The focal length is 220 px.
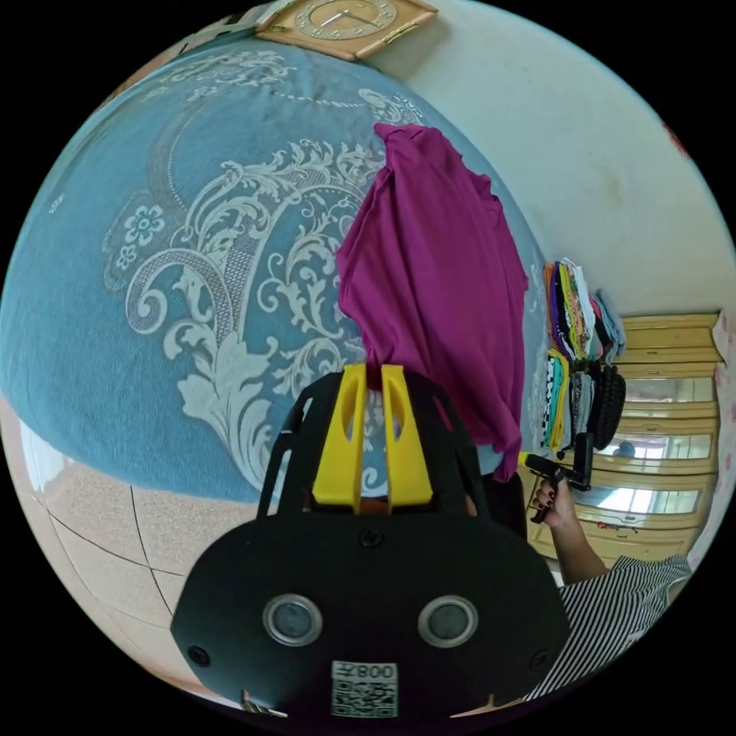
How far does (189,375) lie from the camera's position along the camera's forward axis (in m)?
0.20

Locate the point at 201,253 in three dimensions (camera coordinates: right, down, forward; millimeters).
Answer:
(-222, -159, 202)

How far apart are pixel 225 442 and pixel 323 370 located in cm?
16.5

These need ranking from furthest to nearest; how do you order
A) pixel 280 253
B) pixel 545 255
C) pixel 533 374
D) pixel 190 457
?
pixel 545 255 → pixel 533 374 → pixel 280 253 → pixel 190 457

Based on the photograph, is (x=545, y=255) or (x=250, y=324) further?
(x=545, y=255)

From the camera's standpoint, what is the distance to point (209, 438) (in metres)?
0.21

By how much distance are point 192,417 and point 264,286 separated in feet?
0.63

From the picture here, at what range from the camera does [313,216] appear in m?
0.29

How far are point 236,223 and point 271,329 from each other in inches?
6.65

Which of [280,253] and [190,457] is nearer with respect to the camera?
[190,457]

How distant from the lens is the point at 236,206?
0.22 meters

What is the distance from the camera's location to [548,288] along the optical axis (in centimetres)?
125.0

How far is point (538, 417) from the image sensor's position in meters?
1.04

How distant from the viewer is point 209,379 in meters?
0.22

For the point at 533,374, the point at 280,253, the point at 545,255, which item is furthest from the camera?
the point at 545,255

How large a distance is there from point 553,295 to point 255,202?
6.032 ft

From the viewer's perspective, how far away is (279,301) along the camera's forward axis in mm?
271

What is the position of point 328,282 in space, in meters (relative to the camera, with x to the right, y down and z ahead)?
(-0.067, -0.143, 0.312)

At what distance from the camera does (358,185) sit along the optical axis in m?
0.34

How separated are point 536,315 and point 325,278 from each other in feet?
4.18

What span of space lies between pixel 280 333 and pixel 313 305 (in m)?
0.07

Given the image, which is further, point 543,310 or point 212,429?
point 543,310

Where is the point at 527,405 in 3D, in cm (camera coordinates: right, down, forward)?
(74.5, 14.4, 87.0)
